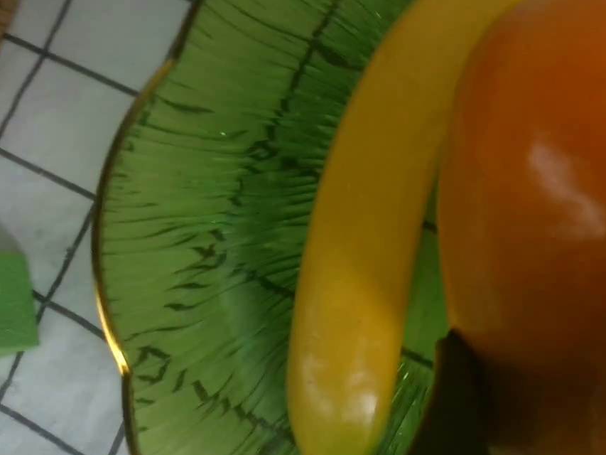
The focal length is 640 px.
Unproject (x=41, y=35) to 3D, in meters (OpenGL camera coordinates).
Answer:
(-0.106, 0.078, -0.280)

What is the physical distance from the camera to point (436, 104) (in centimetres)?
16.4

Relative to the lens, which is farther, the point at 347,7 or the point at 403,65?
the point at 347,7

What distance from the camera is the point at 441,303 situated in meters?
0.196

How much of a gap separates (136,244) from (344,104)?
0.265 ft

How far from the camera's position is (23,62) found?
28.0 cm

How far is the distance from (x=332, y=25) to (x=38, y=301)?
0.150 meters

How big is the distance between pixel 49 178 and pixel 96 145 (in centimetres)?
2.3

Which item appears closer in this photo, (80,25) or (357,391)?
(357,391)

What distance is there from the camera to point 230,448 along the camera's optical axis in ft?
0.654

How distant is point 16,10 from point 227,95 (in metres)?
0.127

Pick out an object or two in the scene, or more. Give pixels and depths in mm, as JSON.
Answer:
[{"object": "banana", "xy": [363, 249], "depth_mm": 167}, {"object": "ribbed plate", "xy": [207, 214], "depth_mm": 219}]

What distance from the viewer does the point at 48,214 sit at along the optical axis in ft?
0.863

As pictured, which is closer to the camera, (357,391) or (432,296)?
(357,391)

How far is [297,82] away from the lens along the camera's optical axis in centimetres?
21.7

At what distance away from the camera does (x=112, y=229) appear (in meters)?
0.210

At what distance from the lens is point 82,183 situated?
0.261m

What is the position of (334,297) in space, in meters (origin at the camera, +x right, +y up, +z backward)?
(0.008, -0.018, -0.168)
